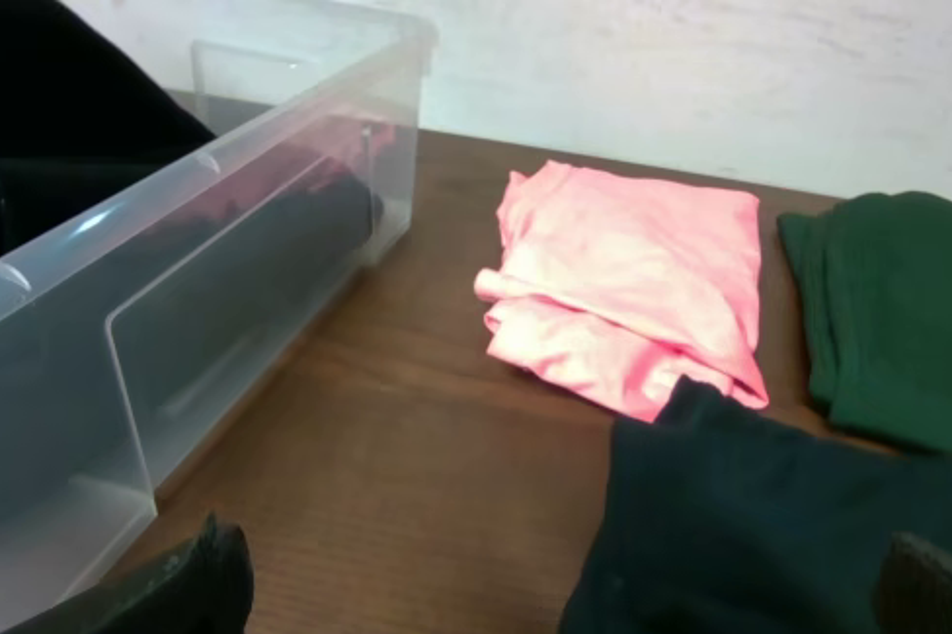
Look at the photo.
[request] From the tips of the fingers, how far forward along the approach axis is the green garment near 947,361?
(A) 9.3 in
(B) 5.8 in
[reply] A
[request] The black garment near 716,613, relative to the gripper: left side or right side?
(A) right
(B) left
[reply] A
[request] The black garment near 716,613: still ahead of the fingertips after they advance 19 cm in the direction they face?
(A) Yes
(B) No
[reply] B
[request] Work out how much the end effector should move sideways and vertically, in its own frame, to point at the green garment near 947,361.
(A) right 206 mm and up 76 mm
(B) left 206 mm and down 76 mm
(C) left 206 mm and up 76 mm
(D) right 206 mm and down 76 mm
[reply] D
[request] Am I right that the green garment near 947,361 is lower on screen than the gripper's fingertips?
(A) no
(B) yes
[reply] A
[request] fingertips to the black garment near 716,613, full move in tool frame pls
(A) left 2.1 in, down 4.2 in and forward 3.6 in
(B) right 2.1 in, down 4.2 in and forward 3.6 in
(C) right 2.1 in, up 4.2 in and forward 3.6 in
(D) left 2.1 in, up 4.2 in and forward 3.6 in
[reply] B
